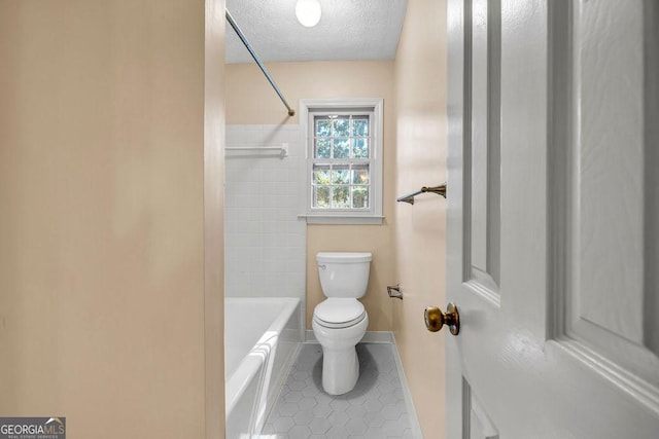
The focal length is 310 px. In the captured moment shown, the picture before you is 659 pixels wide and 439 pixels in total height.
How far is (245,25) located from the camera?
212 cm

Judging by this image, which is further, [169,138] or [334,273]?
[334,273]

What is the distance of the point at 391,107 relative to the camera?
2523 millimetres

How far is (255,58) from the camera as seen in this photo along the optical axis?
157cm

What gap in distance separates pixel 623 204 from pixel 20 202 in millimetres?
1275

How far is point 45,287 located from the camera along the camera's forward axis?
88cm

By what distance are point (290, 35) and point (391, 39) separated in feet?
2.39

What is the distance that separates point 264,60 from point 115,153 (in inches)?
79.4

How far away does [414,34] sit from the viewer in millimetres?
1580

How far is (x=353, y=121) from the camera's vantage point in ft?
8.68

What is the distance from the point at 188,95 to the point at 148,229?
39 centimetres

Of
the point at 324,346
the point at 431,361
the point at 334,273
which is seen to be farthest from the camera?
the point at 334,273

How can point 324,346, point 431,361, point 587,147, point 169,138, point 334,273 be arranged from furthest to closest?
point 334,273, point 324,346, point 431,361, point 169,138, point 587,147

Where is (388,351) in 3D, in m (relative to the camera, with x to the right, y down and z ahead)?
(0.45, 1.00, 2.34)

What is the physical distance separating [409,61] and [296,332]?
2.00 metres

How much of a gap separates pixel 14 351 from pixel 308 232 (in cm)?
185

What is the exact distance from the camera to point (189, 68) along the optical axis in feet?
2.77

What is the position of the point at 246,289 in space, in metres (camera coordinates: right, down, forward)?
(-0.69, 0.58, 2.55)

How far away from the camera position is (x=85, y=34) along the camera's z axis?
0.86 meters

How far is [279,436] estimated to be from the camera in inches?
56.6

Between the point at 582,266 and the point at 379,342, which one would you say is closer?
the point at 582,266

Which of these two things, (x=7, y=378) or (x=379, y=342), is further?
(x=379, y=342)

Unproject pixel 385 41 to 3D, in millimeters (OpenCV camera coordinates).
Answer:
(411, -1303, 2254)
